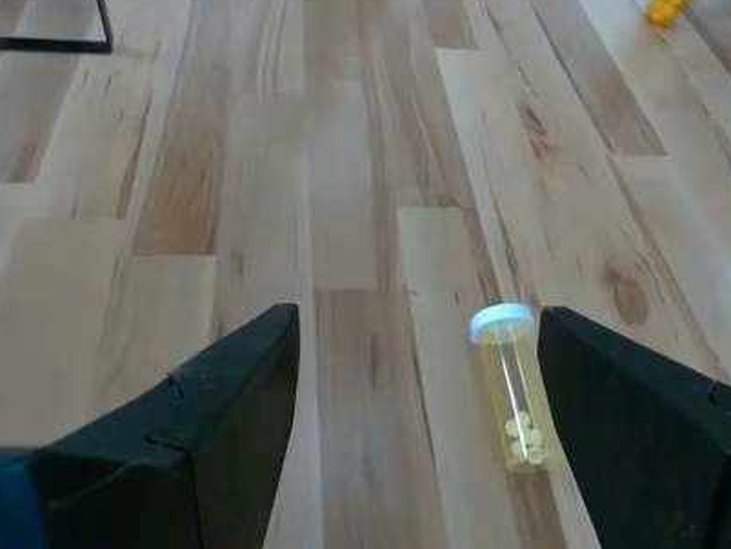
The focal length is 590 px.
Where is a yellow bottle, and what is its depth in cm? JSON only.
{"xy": [511, 386], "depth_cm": 24.8}
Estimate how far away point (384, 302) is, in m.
0.266
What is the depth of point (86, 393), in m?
0.224
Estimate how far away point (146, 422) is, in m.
0.063
